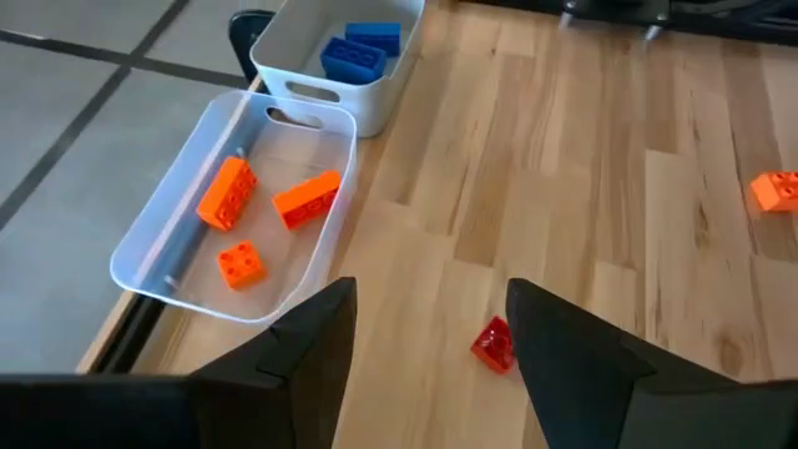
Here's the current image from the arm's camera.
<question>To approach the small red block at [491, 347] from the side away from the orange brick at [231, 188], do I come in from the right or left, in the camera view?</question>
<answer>Right</answer>
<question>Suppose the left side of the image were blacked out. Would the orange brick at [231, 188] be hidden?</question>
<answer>Yes</answer>
